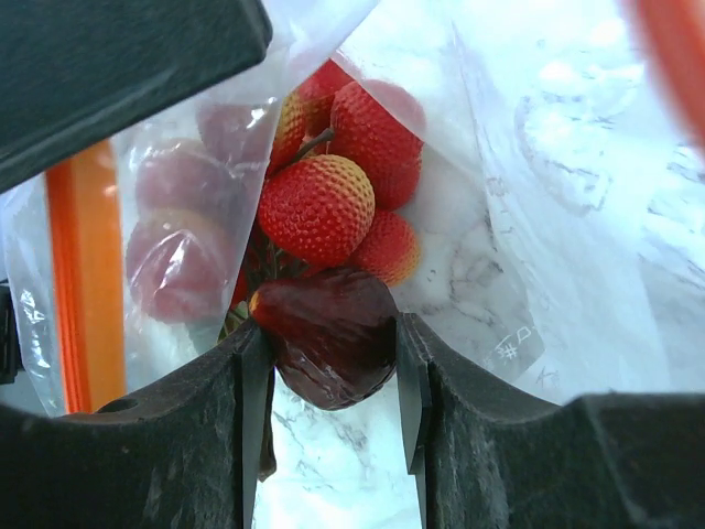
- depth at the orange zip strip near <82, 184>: 0.07 m
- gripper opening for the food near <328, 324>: 0.04 m
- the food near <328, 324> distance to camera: 0.13 m
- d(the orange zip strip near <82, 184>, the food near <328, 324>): 0.08 m
